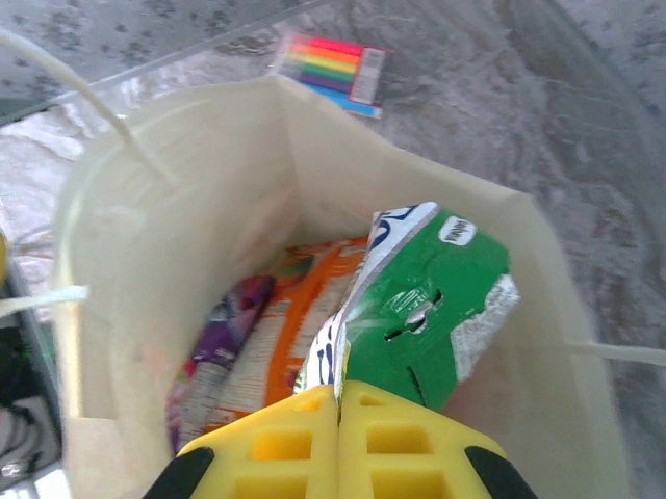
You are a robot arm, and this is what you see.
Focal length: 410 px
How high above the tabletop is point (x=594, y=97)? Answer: About 0.0 cm
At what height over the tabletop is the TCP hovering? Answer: About 29.8 cm
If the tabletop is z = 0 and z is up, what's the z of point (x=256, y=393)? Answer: About 13.5 cm
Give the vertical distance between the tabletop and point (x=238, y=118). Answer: About 23.7 cm
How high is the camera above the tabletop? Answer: About 39.7 cm
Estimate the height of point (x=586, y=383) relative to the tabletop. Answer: About 24.6 cm
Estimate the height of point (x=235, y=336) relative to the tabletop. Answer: About 11.8 cm
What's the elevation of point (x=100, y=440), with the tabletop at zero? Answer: About 22.2 cm
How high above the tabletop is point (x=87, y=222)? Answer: About 24.2 cm
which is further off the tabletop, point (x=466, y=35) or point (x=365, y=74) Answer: Point (x=365, y=74)
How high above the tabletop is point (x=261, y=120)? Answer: About 23.0 cm
